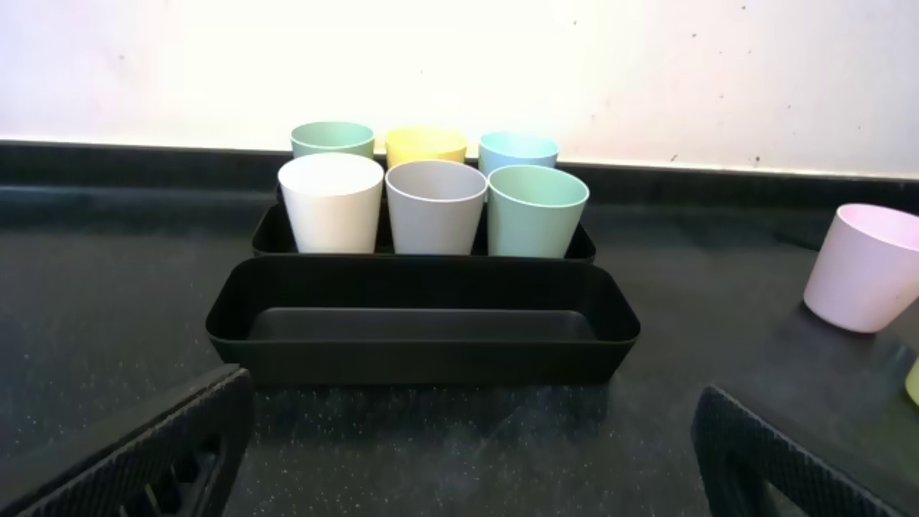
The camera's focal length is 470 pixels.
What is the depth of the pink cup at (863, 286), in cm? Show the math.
Actual size: about 10.5 cm
Edge pixels: (847, 330), (892, 210)
Size in the image = sqrt((892 - 847)^2 + (330 - 210)^2) = 128 px
Depth = focal length * actual size / size in the image = 470 * 10.5 / 128 = 38.6 cm
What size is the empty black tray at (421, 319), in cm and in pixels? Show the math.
Actual size: about 26.6 cm
Edge pixels: (207, 319), (636, 319)
Size in the image = 636 - 207 = 429 px
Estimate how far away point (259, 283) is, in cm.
32.2
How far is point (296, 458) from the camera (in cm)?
24.6
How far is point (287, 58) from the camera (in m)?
0.445
